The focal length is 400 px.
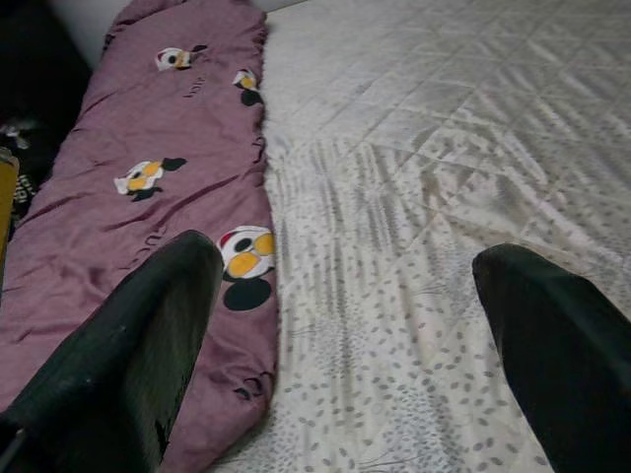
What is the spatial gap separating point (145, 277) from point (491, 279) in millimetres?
76

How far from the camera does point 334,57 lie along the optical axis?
0.900m

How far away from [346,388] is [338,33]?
882 millimetres

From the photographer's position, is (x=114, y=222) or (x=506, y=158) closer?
(x=506, y=158)

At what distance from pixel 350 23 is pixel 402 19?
0.448 feet

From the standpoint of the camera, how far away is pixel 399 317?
0.429 metres

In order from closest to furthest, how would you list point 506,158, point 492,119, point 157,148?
point 506,158, point 492,119, point 157,148

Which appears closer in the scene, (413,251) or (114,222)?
(413,251)

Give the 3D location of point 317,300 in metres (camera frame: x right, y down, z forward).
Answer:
(0.002, 0.079, 0.473)

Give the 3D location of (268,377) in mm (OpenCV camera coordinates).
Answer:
(-48, 146, 404)

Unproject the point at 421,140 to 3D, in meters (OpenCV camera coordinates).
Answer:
(0.163, -0.144, 0.622)

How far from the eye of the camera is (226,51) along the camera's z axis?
3.283 ft

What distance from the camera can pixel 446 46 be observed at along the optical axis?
31.64 inches

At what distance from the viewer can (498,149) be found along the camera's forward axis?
56.3 cm

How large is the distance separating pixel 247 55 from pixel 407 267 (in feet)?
2.414

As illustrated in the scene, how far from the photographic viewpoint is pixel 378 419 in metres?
0.366

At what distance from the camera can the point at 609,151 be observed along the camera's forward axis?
19.99 inches

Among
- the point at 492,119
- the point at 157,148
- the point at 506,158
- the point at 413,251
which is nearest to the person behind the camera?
the point at 413,251

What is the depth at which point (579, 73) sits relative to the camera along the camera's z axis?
63.5 centimetres

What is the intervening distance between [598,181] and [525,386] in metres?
0.504

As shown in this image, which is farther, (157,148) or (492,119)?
(157,148)

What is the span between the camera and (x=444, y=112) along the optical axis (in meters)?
0.654

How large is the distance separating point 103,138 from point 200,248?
93.7 centimetres
